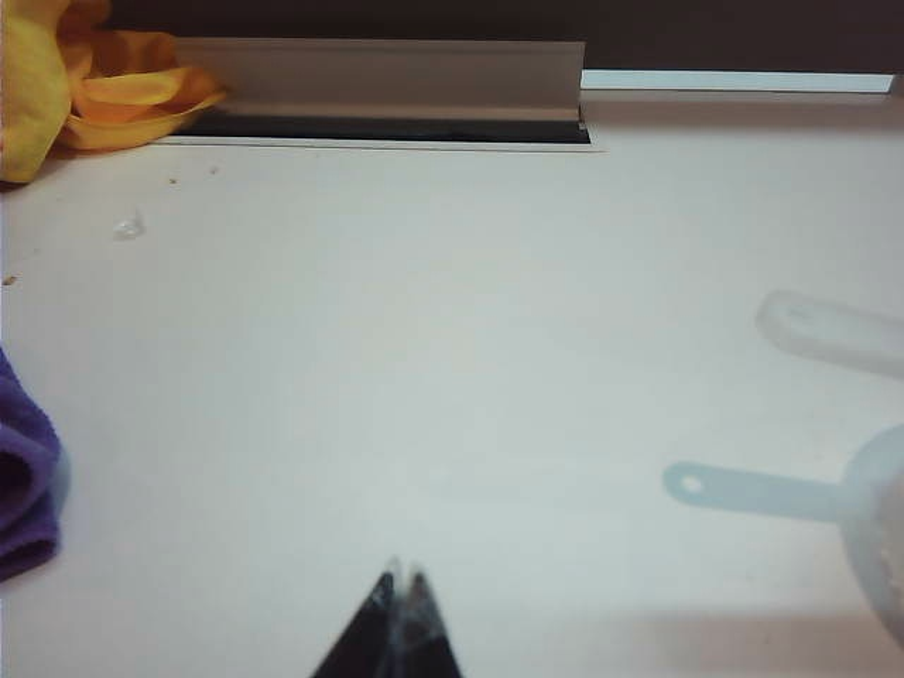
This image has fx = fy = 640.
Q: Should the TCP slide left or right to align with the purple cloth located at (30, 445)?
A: Left.
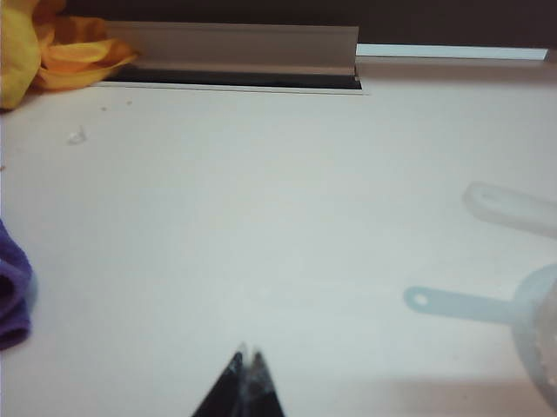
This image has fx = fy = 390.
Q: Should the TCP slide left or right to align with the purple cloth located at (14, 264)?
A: Left.
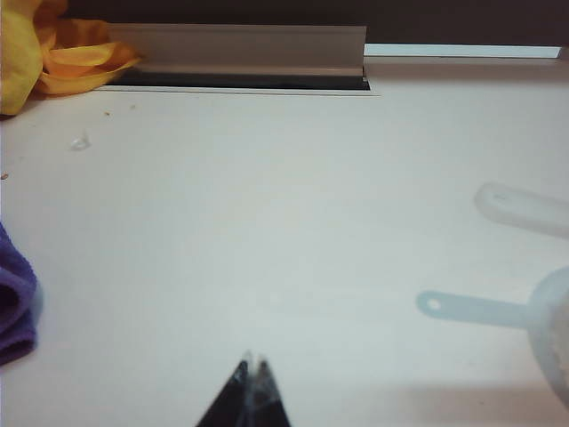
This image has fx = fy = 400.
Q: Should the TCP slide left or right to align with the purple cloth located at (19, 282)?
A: Left.
